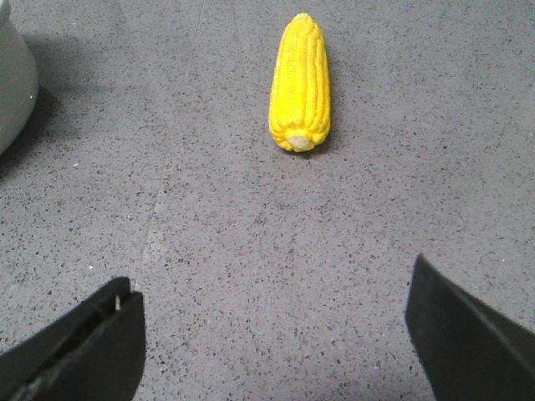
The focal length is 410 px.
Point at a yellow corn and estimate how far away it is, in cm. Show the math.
Pixel: (299, 108)
Endpoints: (272, 82), (328, 82)
Size in pixels = 328 − 272 = 56 px
Actual size ≈ 4.8 cm
Depth = focal length × actual size ÷ size in pixels = 410 × 4.8 ÷ 56 = 35.1 cm
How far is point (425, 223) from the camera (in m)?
0.303
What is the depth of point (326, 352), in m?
0.253
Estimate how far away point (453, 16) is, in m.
0.461
